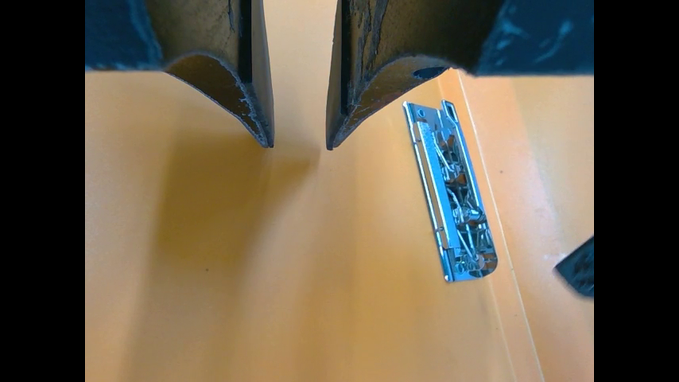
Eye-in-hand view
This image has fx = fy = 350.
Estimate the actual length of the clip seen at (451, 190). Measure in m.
~0.098 metres

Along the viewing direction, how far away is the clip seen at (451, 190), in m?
~0.184 metres

